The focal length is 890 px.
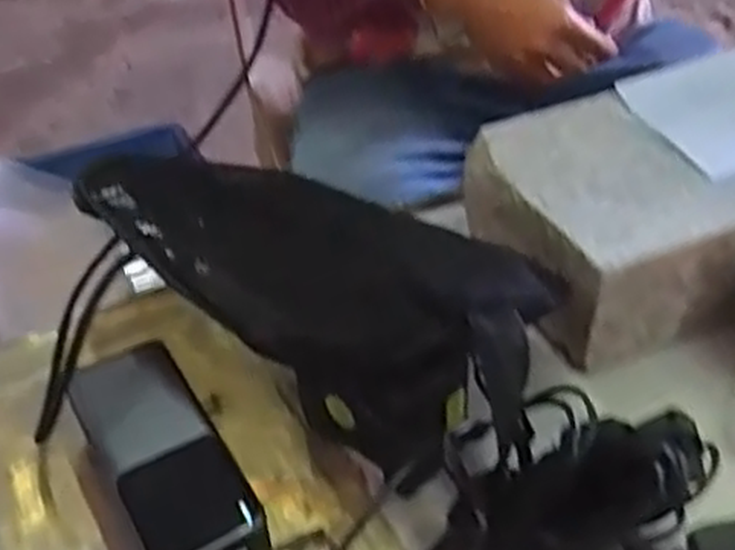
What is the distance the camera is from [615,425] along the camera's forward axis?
0.392 m

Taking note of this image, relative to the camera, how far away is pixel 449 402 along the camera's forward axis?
0.414m

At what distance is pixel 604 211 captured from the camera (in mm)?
482

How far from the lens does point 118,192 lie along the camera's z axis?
480 mm

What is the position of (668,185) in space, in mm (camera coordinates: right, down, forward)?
(164, -49, 492)

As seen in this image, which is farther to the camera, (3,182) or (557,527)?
(3,182)

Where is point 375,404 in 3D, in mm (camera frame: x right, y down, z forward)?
(4, 61, 417)

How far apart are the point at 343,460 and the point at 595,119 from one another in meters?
0.251

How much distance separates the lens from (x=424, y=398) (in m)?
0.405

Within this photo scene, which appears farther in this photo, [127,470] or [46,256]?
[46,256]

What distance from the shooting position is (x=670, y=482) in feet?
1.131

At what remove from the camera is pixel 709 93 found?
0.559 metres

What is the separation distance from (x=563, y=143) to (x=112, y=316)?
0.287 meters

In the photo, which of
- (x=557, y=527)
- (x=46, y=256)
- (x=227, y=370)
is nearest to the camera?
(x=557, y=527)

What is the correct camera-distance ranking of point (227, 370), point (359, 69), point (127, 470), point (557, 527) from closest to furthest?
point (557, 527) → point (127, 470) → point (227, 370) → point (359, 69)

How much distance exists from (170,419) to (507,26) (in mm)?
414

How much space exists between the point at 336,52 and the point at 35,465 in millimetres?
507

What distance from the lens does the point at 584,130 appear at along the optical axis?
53.2 centimetres

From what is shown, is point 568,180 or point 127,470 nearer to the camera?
point 127,470

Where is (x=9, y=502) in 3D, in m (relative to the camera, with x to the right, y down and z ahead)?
(-0.180, 0.114, 0.444)

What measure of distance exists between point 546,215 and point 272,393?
18.1 cm

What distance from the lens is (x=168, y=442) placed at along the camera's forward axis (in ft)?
1.343

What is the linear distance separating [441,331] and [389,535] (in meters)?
0.110
